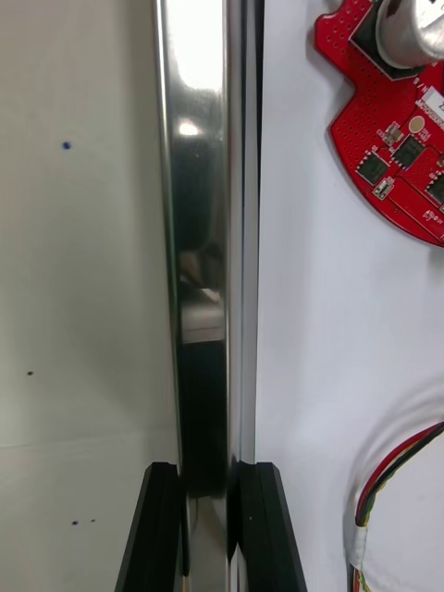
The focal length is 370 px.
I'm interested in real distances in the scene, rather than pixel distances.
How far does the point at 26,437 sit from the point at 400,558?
6.27 inches

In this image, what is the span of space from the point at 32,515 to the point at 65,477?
20 mm

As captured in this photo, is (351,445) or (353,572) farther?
(353,572)

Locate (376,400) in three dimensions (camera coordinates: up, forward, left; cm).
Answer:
(-3.6, 12.5, -5.6)

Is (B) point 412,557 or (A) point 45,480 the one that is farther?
(B) point 412,557

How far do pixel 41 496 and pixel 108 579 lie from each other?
48mm

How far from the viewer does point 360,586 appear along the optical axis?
15.2 cm

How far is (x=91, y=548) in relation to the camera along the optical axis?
0.135 m

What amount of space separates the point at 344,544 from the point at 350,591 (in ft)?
0.085

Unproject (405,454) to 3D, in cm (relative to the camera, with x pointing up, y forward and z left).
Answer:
(-5.9, 13.5, -7.2)

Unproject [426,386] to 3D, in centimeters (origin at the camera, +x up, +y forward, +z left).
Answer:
(-3.1, 12.5, -7.4)

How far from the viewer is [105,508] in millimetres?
130

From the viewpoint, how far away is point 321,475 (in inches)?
5.27

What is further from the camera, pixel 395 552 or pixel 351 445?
pixel 395 552

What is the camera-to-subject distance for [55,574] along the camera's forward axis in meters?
0.137

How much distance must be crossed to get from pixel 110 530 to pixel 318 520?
0.261 feet

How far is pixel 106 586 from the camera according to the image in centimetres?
14.2

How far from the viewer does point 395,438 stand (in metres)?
0.132

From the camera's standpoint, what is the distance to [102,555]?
0.136m

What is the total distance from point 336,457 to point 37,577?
4.76 inches

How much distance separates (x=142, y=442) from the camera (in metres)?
0.122
